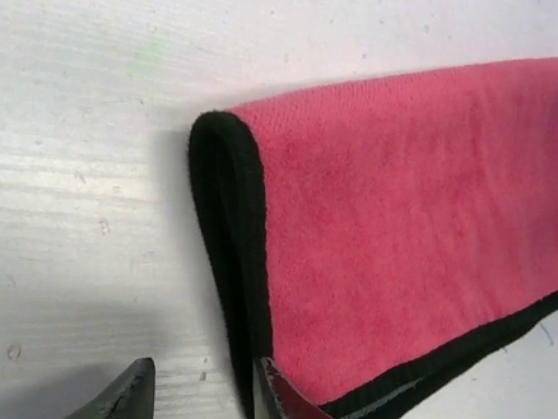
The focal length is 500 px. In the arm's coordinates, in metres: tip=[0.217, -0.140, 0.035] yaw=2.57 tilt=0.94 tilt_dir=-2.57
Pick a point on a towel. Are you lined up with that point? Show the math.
Towel: pixel (428, 215)
Where the gripper would land if lowered straight down: (169, 353)
Offset right in the picture ≈ 0.126 m
Offset up in the picture ≈ 0.054 m
Picture right, in the arm's axes = (cos(yaw), sin(yaw)) = (cos(2.57), sin(2.57)) = (-0.841, 0.541)
Picture up, in the arm's axes = (-sin(yaw), cos(yaw)) = (-0.541, -0.841)
Move = offset right * picture right + offset up * picture up = 0.126 * (-0.841, 0.541) + 0.054 * (-0.541, -0.841) = (-0.135, 0.023) m
Target = tip + move = (0.217, -0.140) + (-0.135, 0.023) = (0.082, -0.117) m
Distance to move = sqrt((-0.135)^2 + 0.023^2) = 0.137 m
Lined up (within 0.02 m)? 0.137 >= 0.02, so no
